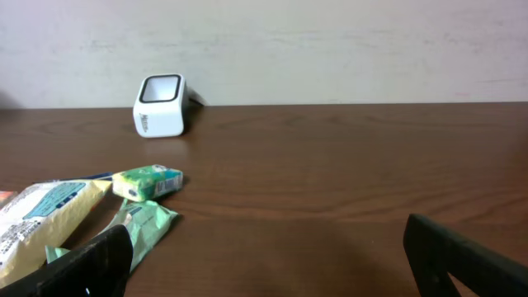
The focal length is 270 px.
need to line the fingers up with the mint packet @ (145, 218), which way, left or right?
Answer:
left
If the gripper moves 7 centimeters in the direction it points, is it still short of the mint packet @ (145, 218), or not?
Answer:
yes
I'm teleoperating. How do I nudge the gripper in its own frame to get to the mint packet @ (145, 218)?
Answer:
left by 12.6 centimeters, down by 11.8 centimeters and forward by 15.7 centimeters
